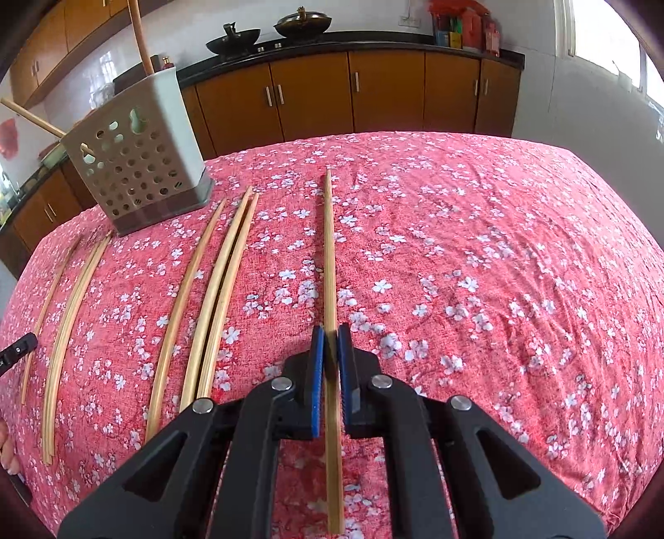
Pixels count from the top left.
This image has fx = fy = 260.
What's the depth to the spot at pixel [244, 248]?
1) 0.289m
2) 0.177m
2

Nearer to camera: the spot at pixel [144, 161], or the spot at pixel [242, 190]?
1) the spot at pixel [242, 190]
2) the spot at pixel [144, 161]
2

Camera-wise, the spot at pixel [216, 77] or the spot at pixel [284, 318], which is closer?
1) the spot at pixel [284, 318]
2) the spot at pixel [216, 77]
1

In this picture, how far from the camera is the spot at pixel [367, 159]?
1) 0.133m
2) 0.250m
2

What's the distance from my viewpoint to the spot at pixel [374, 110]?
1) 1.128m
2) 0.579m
1

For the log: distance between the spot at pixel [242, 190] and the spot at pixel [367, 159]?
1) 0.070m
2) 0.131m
2

